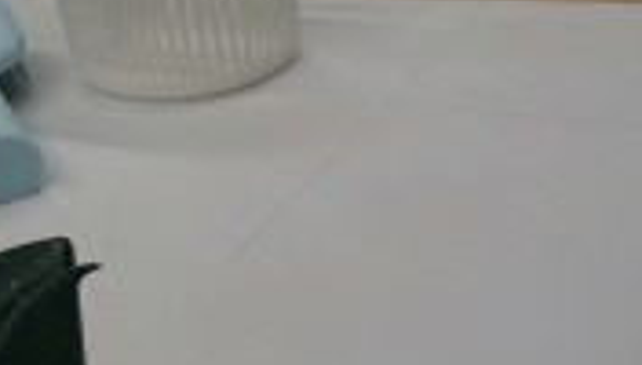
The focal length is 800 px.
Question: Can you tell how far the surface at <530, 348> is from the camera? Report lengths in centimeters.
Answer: 21.2 cm.

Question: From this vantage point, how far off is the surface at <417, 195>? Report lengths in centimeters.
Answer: 29.2 cm.

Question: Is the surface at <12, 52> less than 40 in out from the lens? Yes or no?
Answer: Yes.

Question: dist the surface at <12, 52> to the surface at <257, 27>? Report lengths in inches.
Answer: 5.2 in.

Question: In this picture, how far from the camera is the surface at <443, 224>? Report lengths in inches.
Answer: 10.8 in.

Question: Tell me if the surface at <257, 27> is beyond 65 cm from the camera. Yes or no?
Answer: No.

